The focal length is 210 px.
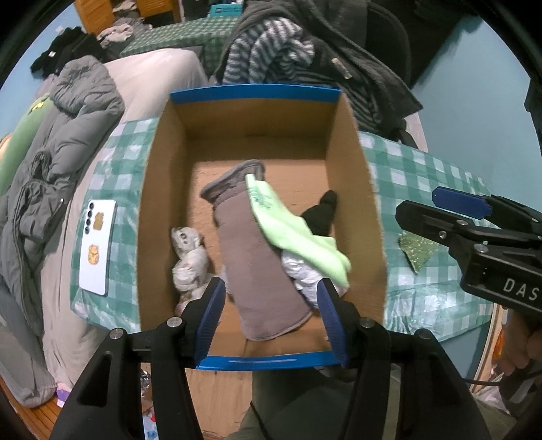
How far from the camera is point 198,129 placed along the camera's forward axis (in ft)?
0.923

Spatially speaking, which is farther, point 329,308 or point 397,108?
point 397,108

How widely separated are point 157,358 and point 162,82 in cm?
101.9

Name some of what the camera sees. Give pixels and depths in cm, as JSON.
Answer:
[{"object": "cardboard box", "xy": [342, 176], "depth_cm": 25.1}, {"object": "grey cloth", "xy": [254, 257], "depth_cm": 21.1}, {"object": "green glove", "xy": [291, 227], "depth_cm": 20.9}]

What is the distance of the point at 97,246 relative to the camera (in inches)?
10.16

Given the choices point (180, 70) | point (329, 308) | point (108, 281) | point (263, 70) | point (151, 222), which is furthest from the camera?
point (180, 70)

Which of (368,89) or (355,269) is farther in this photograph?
(368,89)

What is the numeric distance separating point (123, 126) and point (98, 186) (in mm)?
140

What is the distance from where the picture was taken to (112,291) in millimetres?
250

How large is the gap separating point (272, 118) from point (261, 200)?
13.8cm

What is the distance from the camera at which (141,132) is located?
31.1 centimetres

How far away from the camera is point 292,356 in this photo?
165 millimetres

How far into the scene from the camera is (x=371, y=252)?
0.189m

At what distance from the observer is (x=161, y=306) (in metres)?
0.195

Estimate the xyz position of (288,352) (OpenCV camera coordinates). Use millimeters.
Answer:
(18, 122, 177)

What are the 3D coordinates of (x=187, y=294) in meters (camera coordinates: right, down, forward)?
(-0.093, 0.075, 0.214)

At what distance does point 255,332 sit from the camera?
0.214 metres

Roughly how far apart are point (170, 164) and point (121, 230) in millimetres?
144
